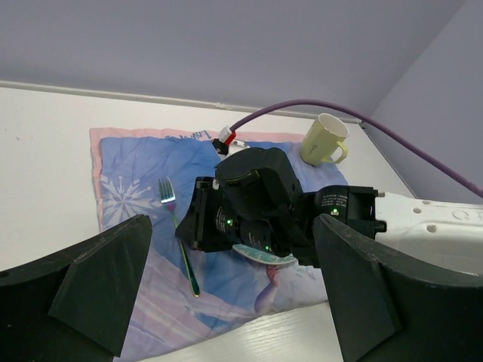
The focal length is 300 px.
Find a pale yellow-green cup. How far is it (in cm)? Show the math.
Location: (326, 136)
Opposite edges: (315, 165), (340, 120)
Apparent span = √((340 - 315)² + (165 - 120)²) = 51 px
Real span ≈ 12.3 cm
Depth = focal length · real span / apparent span = 300 · 12.3 / 51 = 72.4 cm
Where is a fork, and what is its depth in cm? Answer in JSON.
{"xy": [167, 191], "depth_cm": 52.0}
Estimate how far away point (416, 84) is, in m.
0.87
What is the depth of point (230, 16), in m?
0.61
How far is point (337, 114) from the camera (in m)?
0.96
